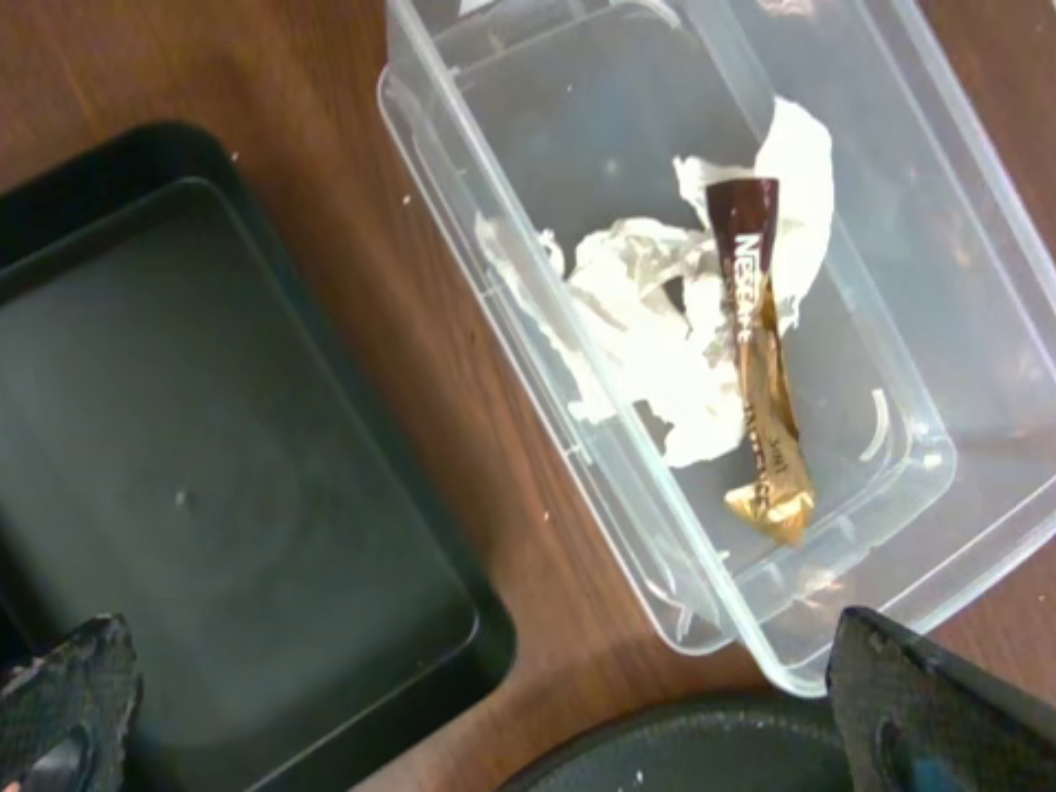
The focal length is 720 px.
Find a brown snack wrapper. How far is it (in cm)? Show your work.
Pixel: (775, 502)
Opposite edges: (750, 178), (773, 536)
Span in the image = √((773 - 750)² + (536 - 178)²) = 359 px
True span ≈ 16.9 cm
Distance = focal length × true span / span in the image = 720 × 16.9 / 359 = 33.9 cm
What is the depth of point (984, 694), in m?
0.068
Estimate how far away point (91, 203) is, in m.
0.306
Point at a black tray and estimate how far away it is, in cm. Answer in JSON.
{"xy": [95, 436], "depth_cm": 30.9}
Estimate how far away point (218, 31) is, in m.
0.330
